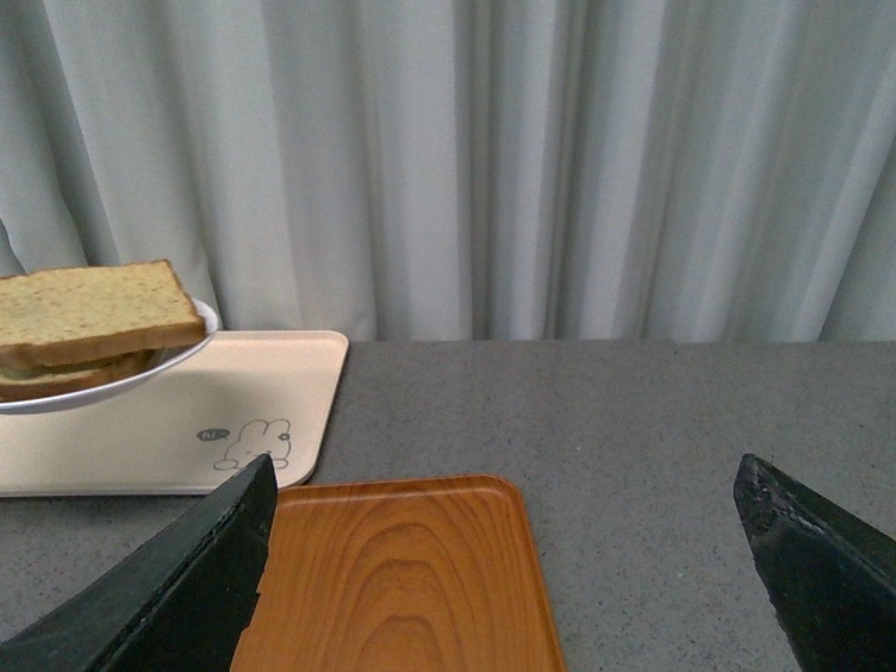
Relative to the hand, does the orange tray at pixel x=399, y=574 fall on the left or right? left
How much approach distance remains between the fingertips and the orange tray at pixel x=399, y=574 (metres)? 0.186
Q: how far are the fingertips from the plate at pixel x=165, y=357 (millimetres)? 391
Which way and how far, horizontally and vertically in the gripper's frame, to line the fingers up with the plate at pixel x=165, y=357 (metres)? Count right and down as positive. (-0.224, 0.151)
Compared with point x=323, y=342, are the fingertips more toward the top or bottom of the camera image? bottom
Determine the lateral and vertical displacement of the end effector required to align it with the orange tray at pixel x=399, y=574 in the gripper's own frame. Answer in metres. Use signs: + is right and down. (-0.044, 0.275)
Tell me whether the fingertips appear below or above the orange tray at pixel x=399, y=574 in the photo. above
